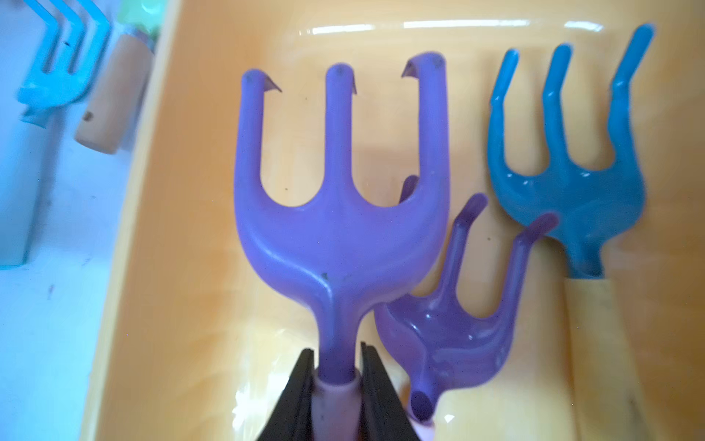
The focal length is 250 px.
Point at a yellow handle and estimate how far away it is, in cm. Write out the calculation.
Location: (101, 129)
Opposite edges: (93, 149), (139, 40)
Span in the image = sqrt((139 - 93)^2 + (149 - 40)^2) = 118 px
Physical span: about 8.8 cm
Depth = focal length * physical span / span in the image = 250 * 8.8 / 118 = 18.6 cm
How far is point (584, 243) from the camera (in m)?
0.124
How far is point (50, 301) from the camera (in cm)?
17.4
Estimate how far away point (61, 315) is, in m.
0.171
